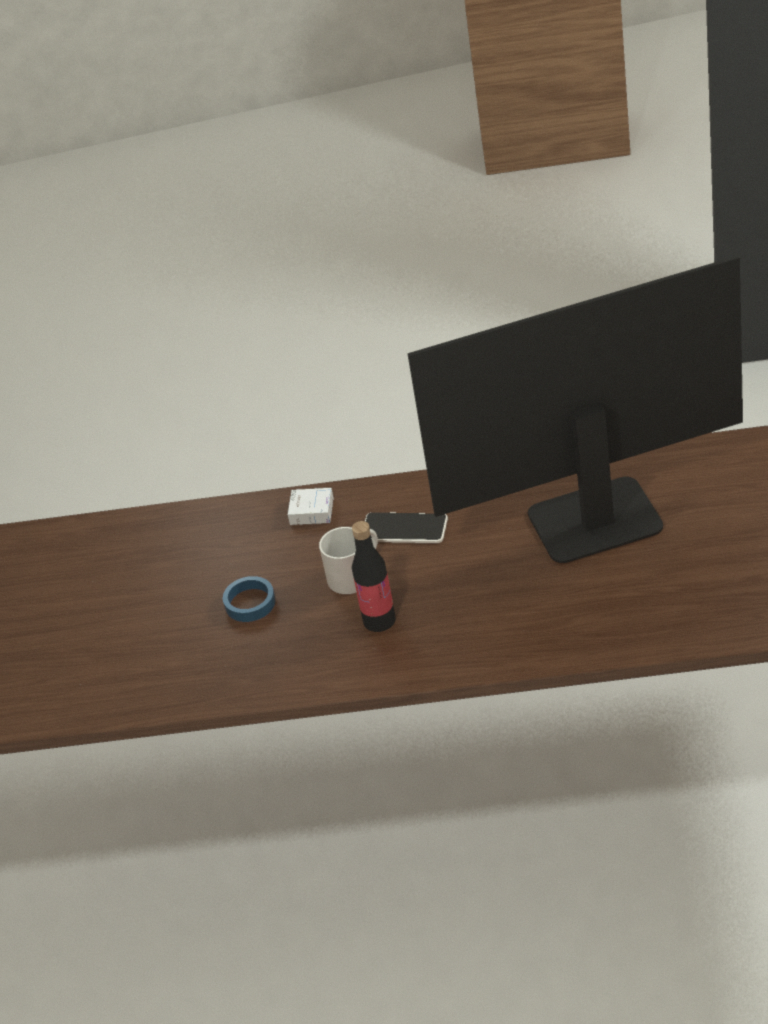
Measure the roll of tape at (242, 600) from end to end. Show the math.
Real size ~ 9.3 cm
Edge pixels: (224, 605), (273, 593)
Apparent size = sqrt((273 - 224)**2 + (605 - 593)**2) = 50 px
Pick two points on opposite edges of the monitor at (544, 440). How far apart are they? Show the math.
Real size ~ 59.6 cm
Edge pixels: (428, 475), (741, 382)
Apparent size = sqrt((741 - 428)**2 + (475 - 382)**2) = 327 px
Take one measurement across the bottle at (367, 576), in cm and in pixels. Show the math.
Real size ~ 5.6 cm
Edge pixels: (354, 579), (386, 573)
Apparent size = sqrt((386 - 354)**2 + (579 - 573)**2) = 33 px
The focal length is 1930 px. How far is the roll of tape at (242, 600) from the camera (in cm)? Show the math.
Distance = focal length * real size / apparent size = 1930 * 9.3 / 50 = 359.0 cm
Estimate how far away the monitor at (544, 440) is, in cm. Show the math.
Distance = focal length * real size / apparent size = 1930 * 59.6 / 327 = 351.8 cm
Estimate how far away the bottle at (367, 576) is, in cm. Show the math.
Distance = focal length * real size / apparent size = 1930 * 5.6 / 33 = 327.5 cm
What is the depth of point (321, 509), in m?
3.69
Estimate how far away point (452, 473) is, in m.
3.42
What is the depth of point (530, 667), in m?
3.35
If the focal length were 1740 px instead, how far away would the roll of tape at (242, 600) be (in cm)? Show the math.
Distance = focal length * real size / apparent size = 1740 * 9.3 / 50 = 323.6 cm
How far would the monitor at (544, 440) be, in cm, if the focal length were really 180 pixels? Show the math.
Distance = focal length * real size / apparent size = 180 * 59.6 / 327 = 32.8 cm
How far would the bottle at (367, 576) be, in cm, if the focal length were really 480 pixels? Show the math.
Distance = focal length * real size / apparent size = 480 * 5.6 / 33 = 81.5 cm
